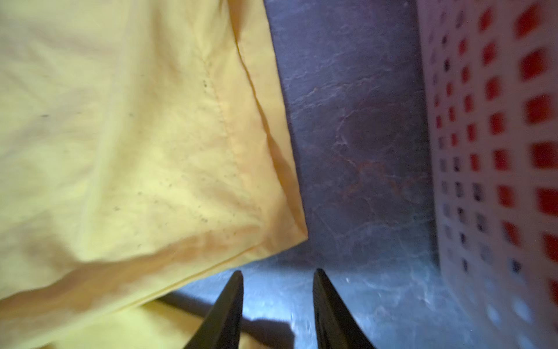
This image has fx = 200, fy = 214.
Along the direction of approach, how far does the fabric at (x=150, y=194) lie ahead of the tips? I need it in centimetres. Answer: 4.1 cm
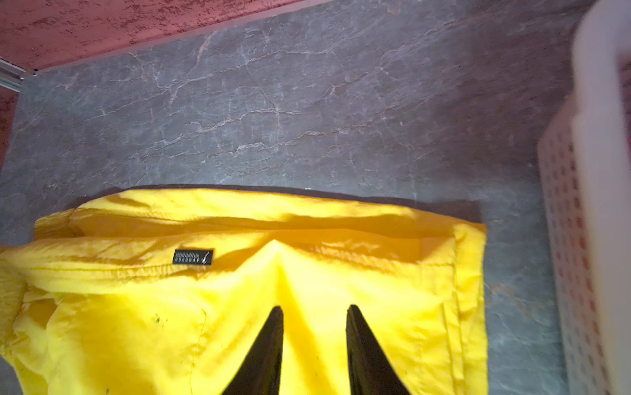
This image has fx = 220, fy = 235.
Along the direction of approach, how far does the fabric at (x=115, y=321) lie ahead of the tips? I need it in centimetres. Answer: 10.1 cm
